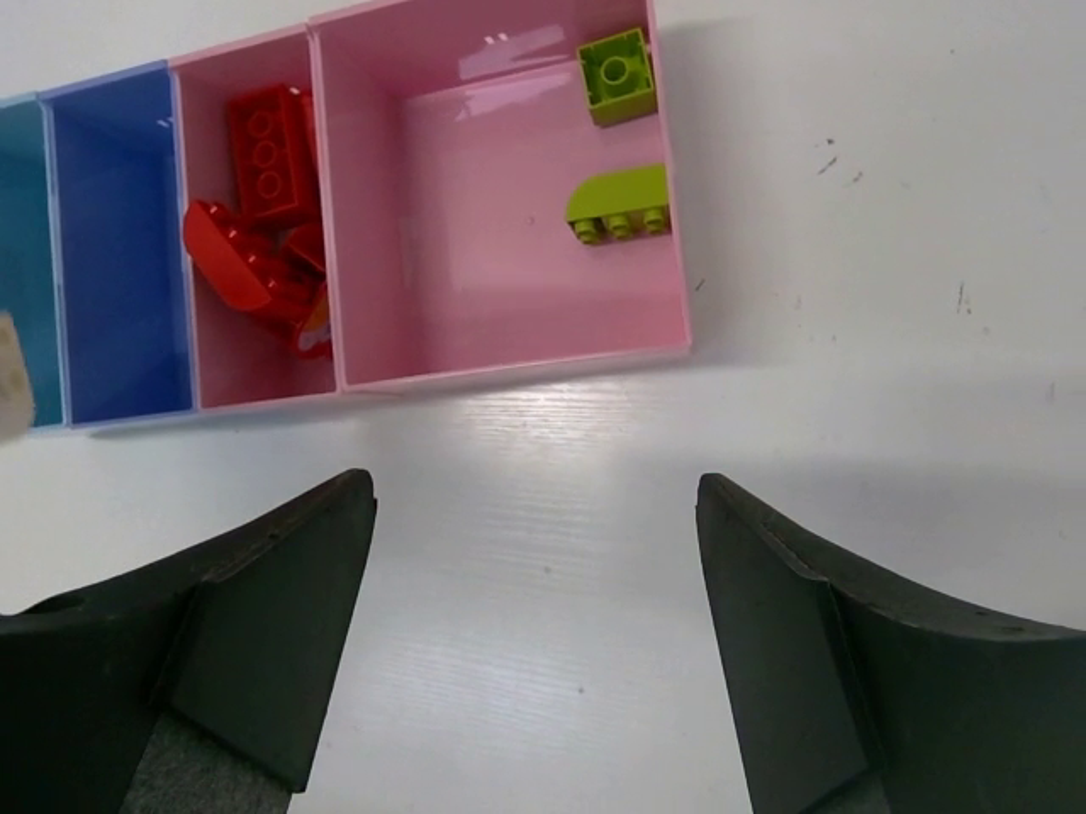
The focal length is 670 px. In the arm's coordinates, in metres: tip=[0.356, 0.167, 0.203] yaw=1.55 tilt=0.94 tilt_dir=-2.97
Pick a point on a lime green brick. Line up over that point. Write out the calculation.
Lime green brick: pixel (616, 66)
Spot straight below the gripper: (640, 459)
Offset right in the image ≈ -0.008 m
Offset up in the image ≈ 0.186 m
Image right, in the arm's axes = (cos(yaw), sin(yaw)) = (cos(1.55), sin(1.55)) = (0.021, 1.000)
Image up, in the arm's axes = (-sin(yaw), cos(yaw)) = (-1.000, 0.021)
Move = offset right * image right + offset up * image up = -0.008 * (0.021, 1.000) + 0.186 * (-1.000, 0.021) = (-0.186, -0.004) m
New position = tip + move = (0.356, 0.167) + (-0.186, -0.004) = (0.170, 0.163) m
Distance to move = sqrt((-0.186)^2 + (-0.004)^2) = 0.186 m
Lined up already (within 0.02 m)? 0.186 >= 0.02, so no
